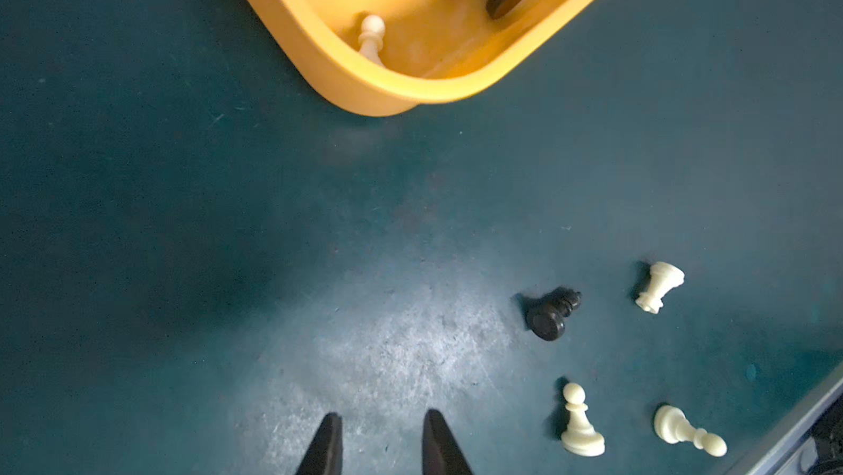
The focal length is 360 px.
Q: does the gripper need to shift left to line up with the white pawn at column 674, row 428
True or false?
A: False
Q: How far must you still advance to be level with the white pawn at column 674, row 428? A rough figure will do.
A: Approximately 85 mm
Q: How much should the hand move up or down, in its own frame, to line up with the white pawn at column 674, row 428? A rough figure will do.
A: 111 mm down
